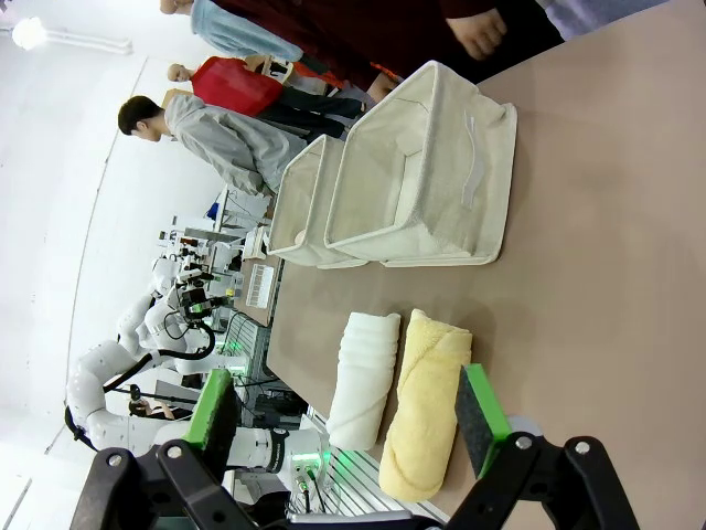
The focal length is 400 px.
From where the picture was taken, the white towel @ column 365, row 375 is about 0.57 meters away.
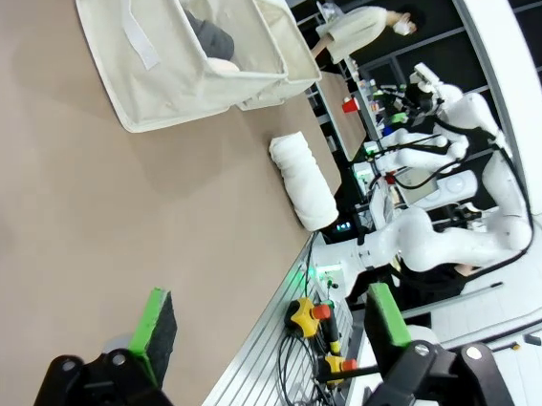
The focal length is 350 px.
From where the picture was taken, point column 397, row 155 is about 1.96 meters away.
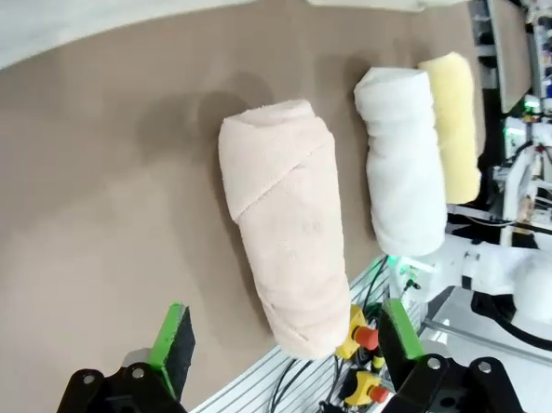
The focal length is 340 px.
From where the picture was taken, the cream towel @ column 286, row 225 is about 0.22 meters away.
